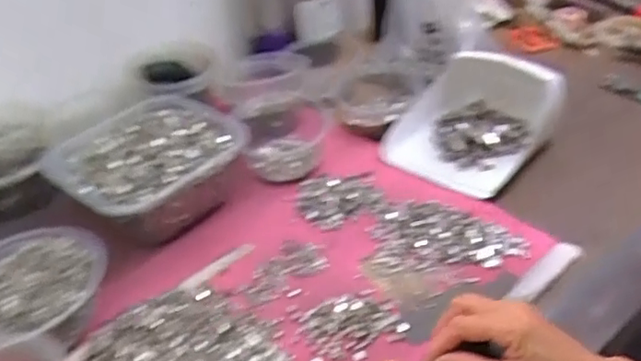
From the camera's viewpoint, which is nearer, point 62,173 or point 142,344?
point 142,344

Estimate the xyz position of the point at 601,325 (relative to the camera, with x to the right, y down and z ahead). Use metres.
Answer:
(0.233, 0.120, 0.509)

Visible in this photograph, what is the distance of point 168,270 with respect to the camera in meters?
0.605

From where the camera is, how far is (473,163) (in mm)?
689

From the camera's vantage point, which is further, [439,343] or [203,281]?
[203,281]

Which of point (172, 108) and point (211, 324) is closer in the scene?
point (211, 324)

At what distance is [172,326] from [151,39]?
20.89 inches

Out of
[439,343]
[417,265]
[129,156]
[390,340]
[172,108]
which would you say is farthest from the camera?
[172,108]

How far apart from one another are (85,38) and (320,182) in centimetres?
46.4

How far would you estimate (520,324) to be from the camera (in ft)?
1.438

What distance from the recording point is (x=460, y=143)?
0.710 meters

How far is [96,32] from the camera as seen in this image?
2.926 ft

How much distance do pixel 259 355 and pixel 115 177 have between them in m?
0.235

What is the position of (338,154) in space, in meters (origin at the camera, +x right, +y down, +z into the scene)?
(0.020, -0.030, 0.702)

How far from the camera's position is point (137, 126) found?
2.251 feet

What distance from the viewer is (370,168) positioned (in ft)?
2.251

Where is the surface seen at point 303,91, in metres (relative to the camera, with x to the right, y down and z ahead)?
(-0.021, -0.109, 0.754)

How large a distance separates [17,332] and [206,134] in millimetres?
270

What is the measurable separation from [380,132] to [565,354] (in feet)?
1.233

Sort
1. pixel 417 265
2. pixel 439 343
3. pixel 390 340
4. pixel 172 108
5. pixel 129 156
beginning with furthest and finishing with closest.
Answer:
pixel 172 108, pixel 129 156, pixel 417 265, pixel 390 340, pixel 439 343

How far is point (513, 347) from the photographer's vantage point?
43.5 cm

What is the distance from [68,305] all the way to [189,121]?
0.261 meters

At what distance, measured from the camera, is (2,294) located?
518 millimetres
